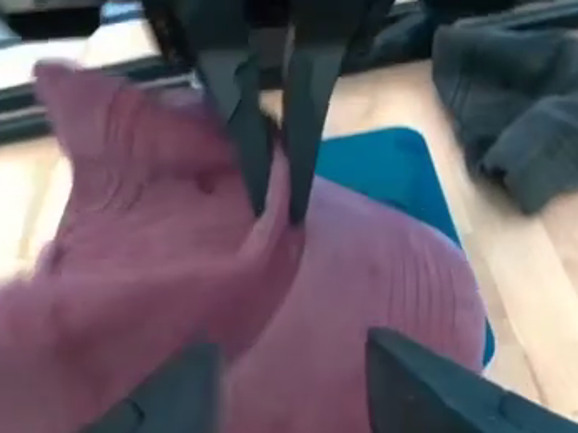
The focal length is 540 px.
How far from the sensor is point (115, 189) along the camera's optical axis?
179 mm

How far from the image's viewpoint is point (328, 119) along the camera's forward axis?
50.2 centimetres

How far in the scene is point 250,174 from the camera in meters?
0.162

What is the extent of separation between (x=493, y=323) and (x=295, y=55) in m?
0.268

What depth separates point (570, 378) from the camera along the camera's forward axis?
335 mm

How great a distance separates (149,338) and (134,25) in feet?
1.856

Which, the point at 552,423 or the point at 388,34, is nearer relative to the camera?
the point at 552,423

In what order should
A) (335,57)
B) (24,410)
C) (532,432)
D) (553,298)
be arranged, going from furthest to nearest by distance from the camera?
(553,298) > (335,57) > (24,410) > (532,432)

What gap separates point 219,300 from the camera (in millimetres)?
152

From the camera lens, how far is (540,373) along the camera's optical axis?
33.9cm

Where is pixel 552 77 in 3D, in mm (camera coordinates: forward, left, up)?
(440, -201, 106)

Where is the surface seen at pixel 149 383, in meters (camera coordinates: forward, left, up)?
(0.076, 0.021, -0.024)

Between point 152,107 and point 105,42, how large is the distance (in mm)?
499

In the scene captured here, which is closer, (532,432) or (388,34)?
(532,432)

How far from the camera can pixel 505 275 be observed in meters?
0.383

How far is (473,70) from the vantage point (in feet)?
1.563

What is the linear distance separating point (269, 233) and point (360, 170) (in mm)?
256

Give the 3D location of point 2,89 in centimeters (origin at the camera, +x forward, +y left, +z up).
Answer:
(57.9, 31.8, 14.2)

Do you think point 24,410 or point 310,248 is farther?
point 310,248

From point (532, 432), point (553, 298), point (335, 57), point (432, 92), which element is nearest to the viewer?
point (532, 432)

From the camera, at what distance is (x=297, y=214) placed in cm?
16.6

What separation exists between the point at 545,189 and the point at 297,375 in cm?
30.8
